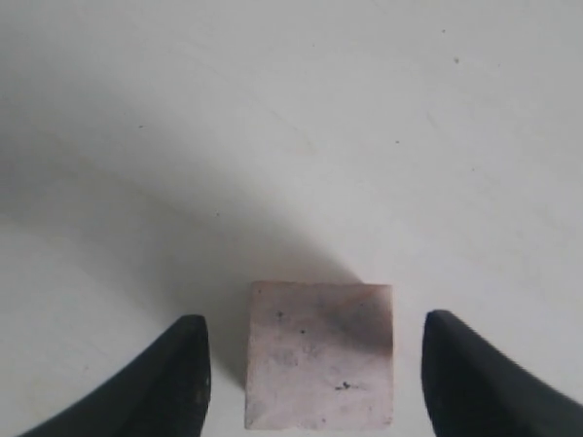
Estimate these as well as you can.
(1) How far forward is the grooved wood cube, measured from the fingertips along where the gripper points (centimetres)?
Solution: 1 cm
